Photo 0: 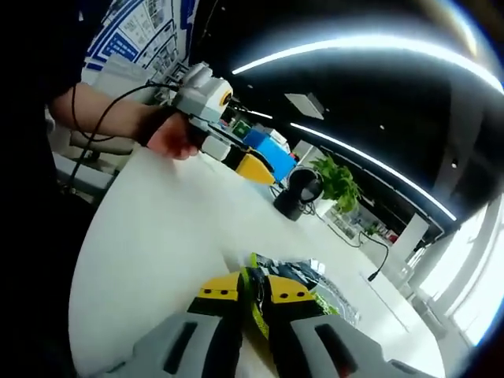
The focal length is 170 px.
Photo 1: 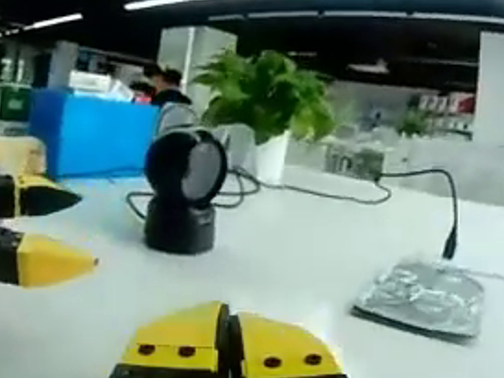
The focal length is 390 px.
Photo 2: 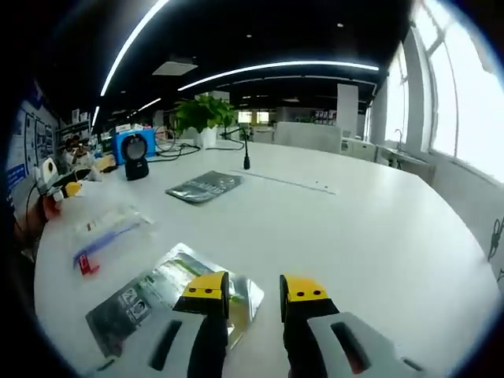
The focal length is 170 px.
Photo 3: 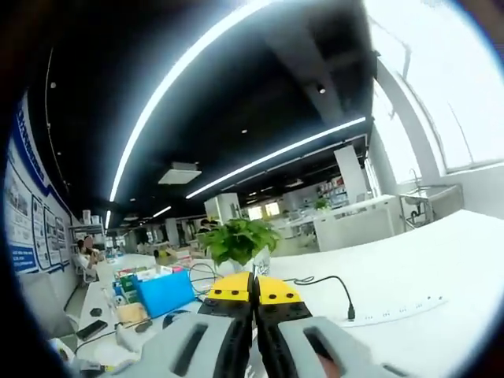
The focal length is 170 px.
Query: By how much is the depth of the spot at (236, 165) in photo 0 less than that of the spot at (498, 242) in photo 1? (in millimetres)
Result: 375 mm
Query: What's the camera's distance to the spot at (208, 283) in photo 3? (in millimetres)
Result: about 781 mm
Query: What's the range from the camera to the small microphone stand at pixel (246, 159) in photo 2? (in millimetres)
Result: about 458 mm
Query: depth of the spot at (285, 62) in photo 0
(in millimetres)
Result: about 2695 mm
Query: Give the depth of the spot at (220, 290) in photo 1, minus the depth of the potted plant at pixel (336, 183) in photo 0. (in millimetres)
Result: -454 mm
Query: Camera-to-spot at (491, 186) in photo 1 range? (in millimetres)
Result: about 987 mm
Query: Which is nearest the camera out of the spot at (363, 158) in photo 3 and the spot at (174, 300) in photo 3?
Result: the spot at (174, 300) in photo 3
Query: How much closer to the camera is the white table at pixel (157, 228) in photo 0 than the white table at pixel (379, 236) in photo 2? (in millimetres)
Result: 83 mm
